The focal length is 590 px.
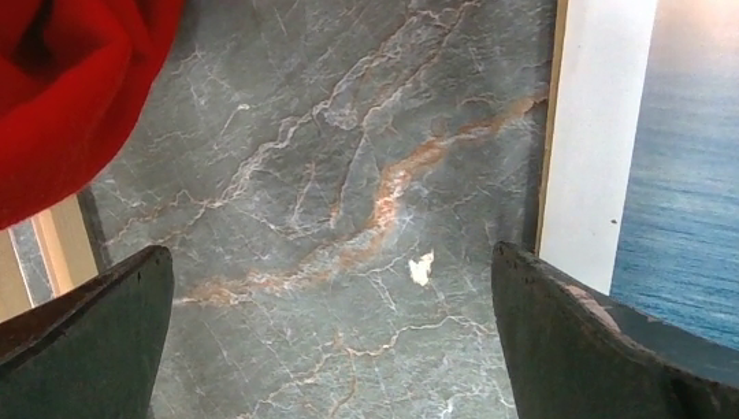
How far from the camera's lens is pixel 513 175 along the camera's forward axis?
5.75 inches

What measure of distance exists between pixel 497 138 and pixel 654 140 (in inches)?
1.34

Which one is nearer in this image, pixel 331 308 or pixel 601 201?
pixel 601 201

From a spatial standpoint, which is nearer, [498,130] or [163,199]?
[498,130]

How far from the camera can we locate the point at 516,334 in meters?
0.132

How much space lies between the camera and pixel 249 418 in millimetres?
214

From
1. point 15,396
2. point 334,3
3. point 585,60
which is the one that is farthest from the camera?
point 334,3

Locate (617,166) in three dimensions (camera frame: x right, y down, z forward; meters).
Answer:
(0.055, -0.010, 0.135)

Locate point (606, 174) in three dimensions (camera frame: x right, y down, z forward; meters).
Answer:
(0.054, -0.008, 0.137)

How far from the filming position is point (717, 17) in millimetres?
119

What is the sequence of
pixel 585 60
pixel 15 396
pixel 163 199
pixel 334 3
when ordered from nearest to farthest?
pixel 15 396, pixel 585 60, pixel 334 3, pixel 163 199

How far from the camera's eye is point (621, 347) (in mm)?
86

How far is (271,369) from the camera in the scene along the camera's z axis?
20.2 centimetres

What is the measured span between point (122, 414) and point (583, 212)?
4.29 inches

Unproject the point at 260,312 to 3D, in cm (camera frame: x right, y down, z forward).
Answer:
(-3.6, 3.4, 19.6)

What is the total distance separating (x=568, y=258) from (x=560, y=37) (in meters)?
0.052

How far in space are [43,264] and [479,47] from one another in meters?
0.166

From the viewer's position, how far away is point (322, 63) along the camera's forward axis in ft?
0.519

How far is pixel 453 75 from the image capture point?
14.5 centimetres

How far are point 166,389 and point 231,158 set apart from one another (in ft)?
0.349

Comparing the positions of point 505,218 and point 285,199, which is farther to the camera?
point 285,199

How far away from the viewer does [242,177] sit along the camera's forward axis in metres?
0.182

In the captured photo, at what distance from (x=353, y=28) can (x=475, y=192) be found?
53mm
